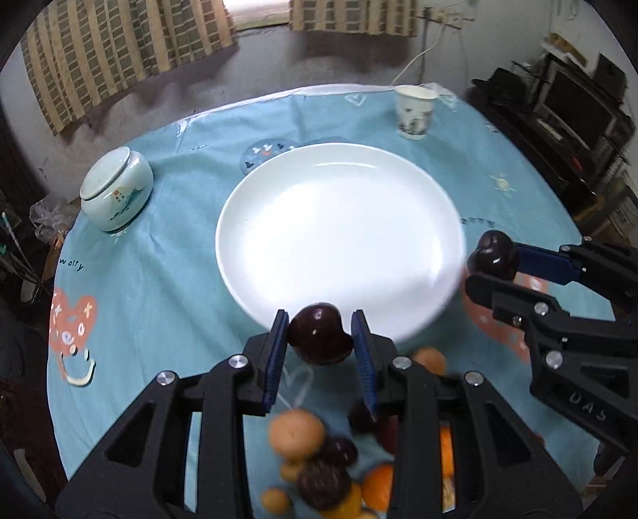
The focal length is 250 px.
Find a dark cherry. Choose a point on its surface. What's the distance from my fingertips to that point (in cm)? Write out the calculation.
Where the fingertips would meet: pixel (318, 317), depth ~ 13.1 cm
Dark cherry: pixel (319, 339), depth ~ 10.8 cm
Ahead = object depth - fingertip depth = 10.8 - 13.1 = -2.3 cm
Right of the fingertips ~ 0.1 cm
Down from the fingertips ~ 0.5 cm
Distance = sqrt(ahead**2 + right**2 + down**2) = sqrt((-2.3)**2 + 0.1**2 + 0.5**2) = 2.4 cm
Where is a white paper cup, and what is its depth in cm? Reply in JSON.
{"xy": [415, 112], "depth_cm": 31.3}
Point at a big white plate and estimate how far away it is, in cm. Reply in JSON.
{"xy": [339, 236], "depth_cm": 25.9}
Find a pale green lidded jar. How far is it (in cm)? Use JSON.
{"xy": [116, 190], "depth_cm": 24.2}
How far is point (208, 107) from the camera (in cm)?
79.1
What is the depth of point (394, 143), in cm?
34.8
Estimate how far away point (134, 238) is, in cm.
27.0
